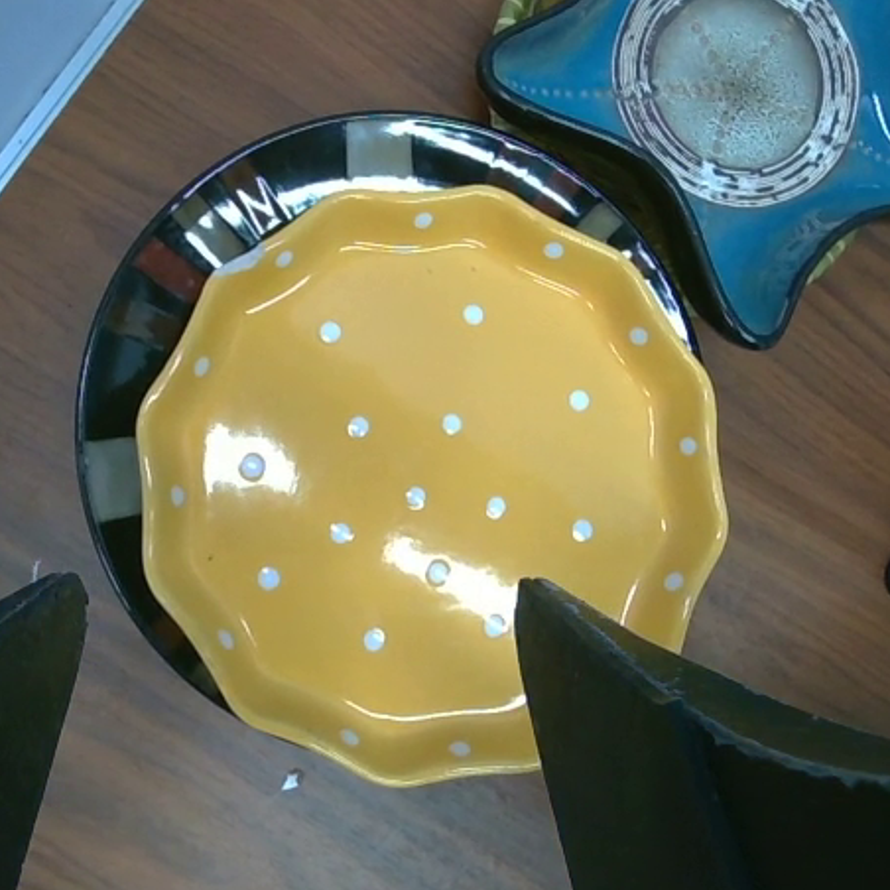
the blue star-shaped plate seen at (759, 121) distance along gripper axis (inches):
8.8
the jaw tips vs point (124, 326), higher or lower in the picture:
lower
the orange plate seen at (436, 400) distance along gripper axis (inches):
4.4
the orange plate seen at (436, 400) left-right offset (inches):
1.6 right
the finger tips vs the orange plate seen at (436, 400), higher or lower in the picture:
lower
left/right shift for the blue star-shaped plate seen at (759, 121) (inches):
7.0 right
